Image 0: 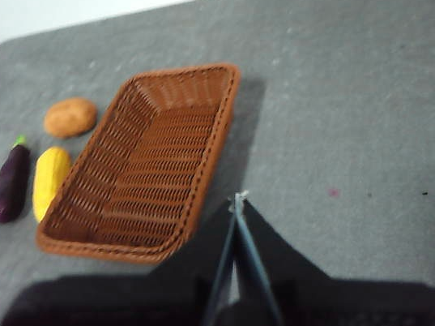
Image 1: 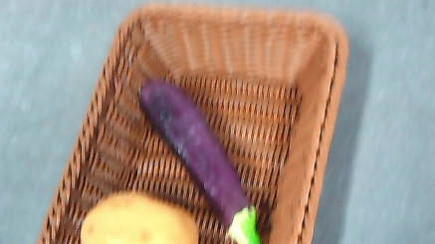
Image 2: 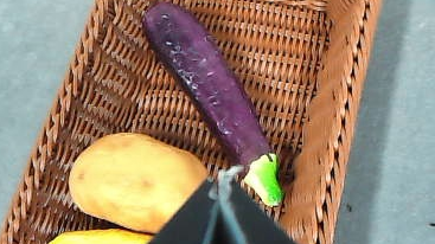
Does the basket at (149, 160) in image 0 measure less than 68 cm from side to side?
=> Yep
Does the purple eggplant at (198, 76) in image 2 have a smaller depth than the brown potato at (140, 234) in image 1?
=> Nope
